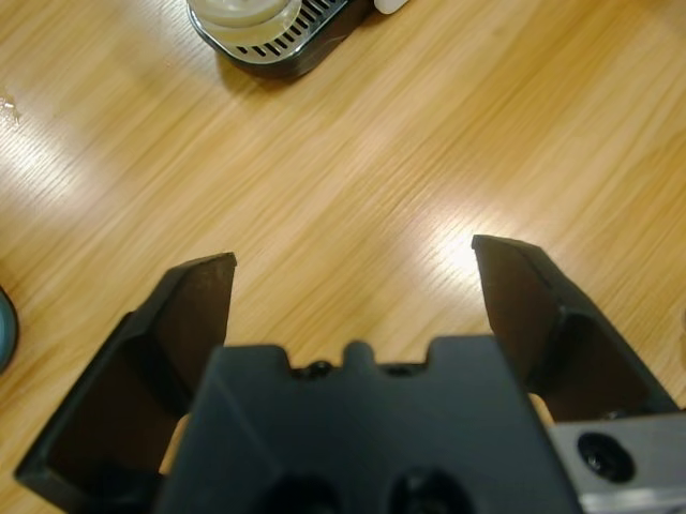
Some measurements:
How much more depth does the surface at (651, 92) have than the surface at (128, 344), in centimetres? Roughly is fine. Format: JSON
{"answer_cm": 14}

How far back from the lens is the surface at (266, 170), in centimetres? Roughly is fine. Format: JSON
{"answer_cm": 21}

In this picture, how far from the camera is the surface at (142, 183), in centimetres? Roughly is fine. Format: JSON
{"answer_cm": 20}

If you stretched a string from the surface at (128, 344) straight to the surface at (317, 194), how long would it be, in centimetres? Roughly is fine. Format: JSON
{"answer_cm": 15}

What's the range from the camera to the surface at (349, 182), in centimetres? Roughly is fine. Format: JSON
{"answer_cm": 20}

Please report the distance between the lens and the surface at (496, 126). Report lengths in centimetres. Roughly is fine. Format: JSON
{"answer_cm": 21}

